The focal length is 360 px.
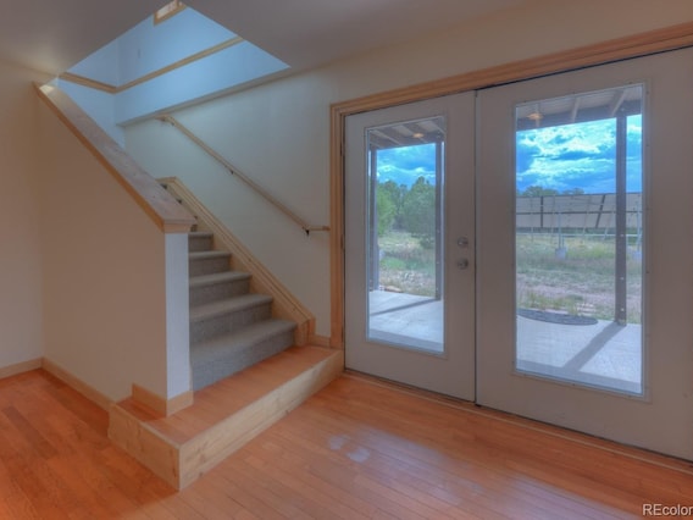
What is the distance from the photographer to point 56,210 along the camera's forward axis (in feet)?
8.10

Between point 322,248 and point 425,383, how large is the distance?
120 centimetres

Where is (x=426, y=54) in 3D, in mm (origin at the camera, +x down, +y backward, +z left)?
(-1289, -2281, -496)

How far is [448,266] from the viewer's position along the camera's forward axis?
7.52 feet

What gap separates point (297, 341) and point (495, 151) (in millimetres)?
1905

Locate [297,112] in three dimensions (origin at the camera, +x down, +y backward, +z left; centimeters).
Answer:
(-115, -281, 39)

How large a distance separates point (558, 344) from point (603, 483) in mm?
654

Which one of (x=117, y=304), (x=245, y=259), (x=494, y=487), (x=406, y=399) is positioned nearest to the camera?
(x=494, y=487)

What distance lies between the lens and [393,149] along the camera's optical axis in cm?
245

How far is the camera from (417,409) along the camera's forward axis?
7.31 ft

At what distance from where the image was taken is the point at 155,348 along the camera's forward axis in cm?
177

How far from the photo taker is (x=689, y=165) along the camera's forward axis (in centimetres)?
172

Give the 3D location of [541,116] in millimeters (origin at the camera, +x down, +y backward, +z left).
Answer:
(-781, -2011, -1055)

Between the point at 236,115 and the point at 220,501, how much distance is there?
113 inches

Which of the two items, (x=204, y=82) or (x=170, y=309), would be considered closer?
(x=170, y=309)

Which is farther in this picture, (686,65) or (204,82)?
(204,82)

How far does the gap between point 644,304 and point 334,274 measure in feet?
5.81

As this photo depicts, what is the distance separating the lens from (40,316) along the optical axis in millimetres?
2680

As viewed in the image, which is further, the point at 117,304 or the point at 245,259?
the point at 245,259

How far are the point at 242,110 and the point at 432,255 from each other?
2.09m

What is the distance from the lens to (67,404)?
2162 mm

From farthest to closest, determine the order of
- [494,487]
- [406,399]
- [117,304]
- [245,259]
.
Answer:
1. [245,259]
2. [406,399]
3. [117,304]
4. [494,487]

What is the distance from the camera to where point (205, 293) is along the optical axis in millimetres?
2676
